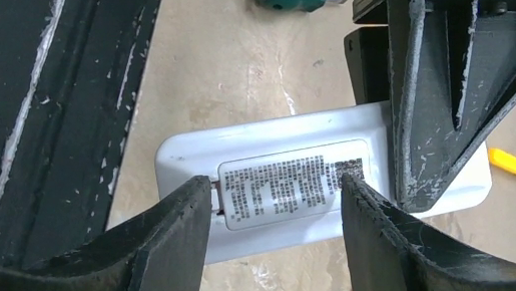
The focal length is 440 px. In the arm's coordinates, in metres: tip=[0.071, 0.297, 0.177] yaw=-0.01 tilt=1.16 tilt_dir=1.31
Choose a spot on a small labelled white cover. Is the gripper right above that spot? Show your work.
Small labelled white cover: at (279, 161)
Going straight down, the gripper lands at: (268, 185)
Offset right in the image ~ 0.003 m
Offset up in the image ~ 0.009 m
Image right, in the arm's axes = (cos(yaw), sin(yaw)) = (cos(-0.01), sin(-0.01)) = (1.000, -0.010)
Image up, in the arm's axes = (-sin(yaw), cos(yaw)) = (0.010, 1.000)
Move = offset right * image right + offset up * image up = 0.003 * (1.000, -0.010) + 0.009 * (0.010, 1.000) = (0.003, 0.009) m
New position = tip + move = (0.071, 0.297) + (0.003, 0.009) = (0.074, 0.306) m
Distance to move = sqrt(0.003**2 + 0.009**2) = 0.009 m
Lined up (within 0.02 m)? 0.009 < 0.02, so yes
